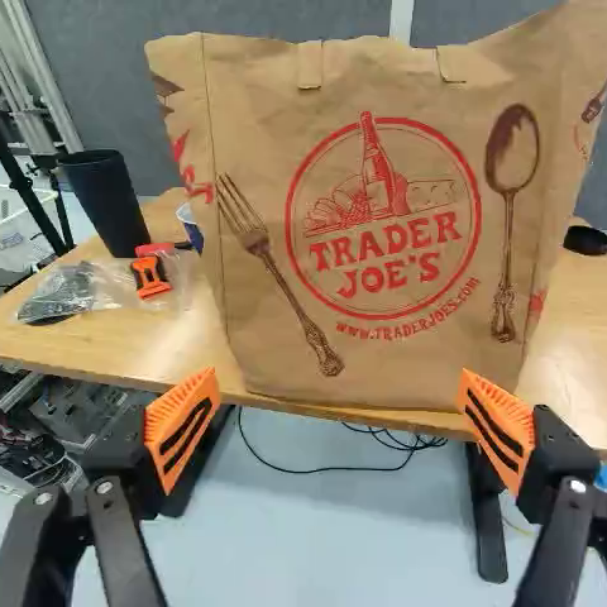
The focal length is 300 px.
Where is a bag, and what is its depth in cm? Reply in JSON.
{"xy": [383, 186], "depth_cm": 25.2}
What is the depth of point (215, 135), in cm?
24.7
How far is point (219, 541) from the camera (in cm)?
77.7
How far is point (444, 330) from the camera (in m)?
0.287
